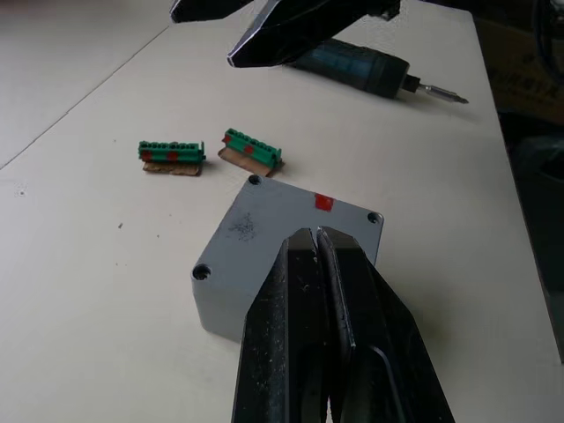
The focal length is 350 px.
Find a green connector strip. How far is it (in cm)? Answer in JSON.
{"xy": [241, 143], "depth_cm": 27.0}
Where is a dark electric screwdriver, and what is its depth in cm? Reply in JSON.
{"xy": [376, 72], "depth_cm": 33.7}
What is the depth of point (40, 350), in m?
0.176
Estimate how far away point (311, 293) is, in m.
0.065
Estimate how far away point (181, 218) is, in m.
0.238
